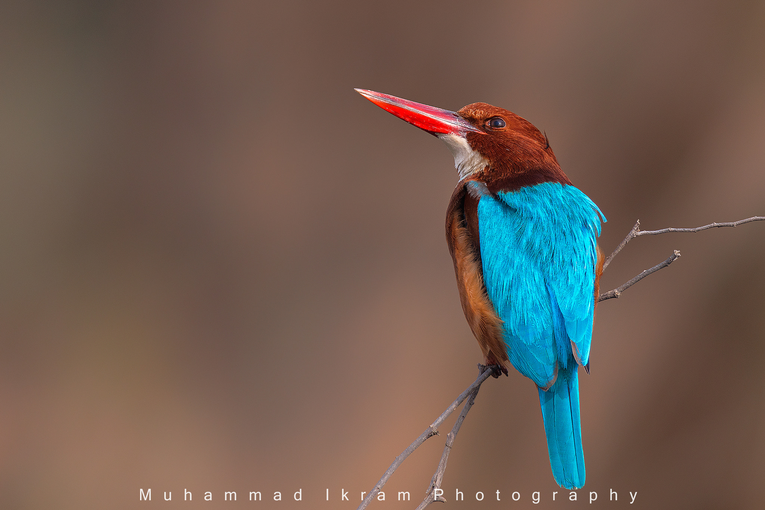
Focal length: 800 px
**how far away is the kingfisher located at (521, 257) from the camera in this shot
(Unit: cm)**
36.7 centimeters

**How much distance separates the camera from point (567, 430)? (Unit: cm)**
35.4 centimeters

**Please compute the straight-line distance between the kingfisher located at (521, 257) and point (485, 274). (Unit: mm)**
19 millimeters

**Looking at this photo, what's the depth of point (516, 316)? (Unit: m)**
0.362 meters

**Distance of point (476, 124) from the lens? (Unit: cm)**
41.9 centimeters

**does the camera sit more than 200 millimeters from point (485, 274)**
yes

